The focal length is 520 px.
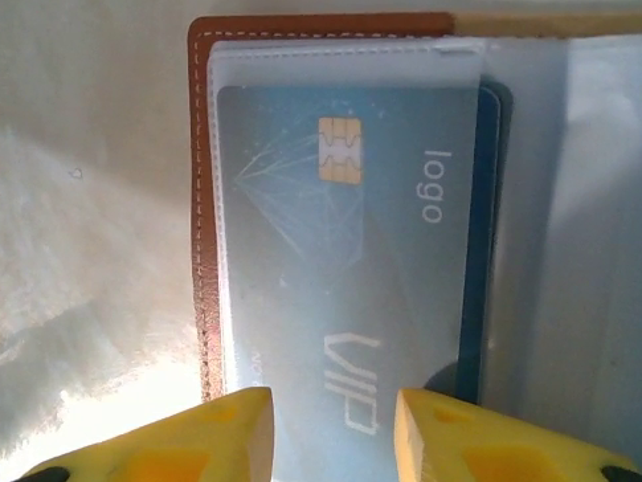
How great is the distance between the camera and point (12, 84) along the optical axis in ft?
0.578

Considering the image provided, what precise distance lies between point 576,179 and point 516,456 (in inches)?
1.56

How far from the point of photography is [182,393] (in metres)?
0.151

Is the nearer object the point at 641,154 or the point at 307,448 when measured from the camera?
the point at 641,154

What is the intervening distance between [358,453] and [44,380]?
15.5cm

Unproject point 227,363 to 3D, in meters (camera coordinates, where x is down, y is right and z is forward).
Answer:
(0.029, -0.022, 0.125)

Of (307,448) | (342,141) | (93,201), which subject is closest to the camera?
(342,141)

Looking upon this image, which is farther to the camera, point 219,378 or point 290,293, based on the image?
point 219,378

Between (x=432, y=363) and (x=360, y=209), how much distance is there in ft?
0.095

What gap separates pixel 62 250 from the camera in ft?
0.581

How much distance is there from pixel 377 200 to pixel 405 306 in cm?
1.9

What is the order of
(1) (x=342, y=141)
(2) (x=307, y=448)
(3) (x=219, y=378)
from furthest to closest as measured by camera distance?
(3) (x=219, y=378), (2) (x=307, y=448), (1) (x=342, y=141)

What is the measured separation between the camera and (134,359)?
0.163 m

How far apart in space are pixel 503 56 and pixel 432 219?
2.7 centimetres

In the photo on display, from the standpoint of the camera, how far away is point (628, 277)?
7.1 centimetres

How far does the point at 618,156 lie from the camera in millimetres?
69

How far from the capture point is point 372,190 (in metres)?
0.088

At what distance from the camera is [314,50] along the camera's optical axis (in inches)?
3.51

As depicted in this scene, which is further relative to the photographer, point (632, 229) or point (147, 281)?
point (147, 281)

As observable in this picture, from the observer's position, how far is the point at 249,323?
112 millimetres

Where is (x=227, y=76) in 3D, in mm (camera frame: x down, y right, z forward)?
(-32, -18, 100)

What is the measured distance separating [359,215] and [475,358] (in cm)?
3.1

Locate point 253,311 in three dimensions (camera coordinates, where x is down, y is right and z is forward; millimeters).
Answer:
(15, -14, 110)
